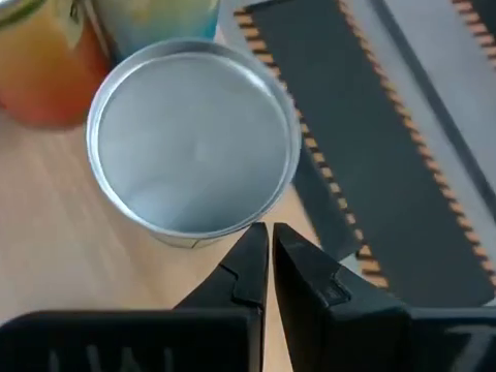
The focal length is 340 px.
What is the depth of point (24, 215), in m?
0.184
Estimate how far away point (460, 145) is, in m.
1.368
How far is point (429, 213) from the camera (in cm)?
127.5
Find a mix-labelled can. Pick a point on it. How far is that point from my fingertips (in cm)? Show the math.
Where the fingertips would meet: pixel (277, 242), depth ≈ 10.9 cm
Mix-labelled can: pixel (138, 22), depth ≈ 14.9 cm
Ahead = object depth - fingertip depth = 14.9 - 10.9 = 4.0 cm
Right of the fingertips ≈ -5.7 cm
Down from the fingertips ≈ -9.1 cm
Straight-line distance = √(ahead² + right² + down²) = √(4.0² + (-5.7)² + (-9.1)²) = 11.5 cm
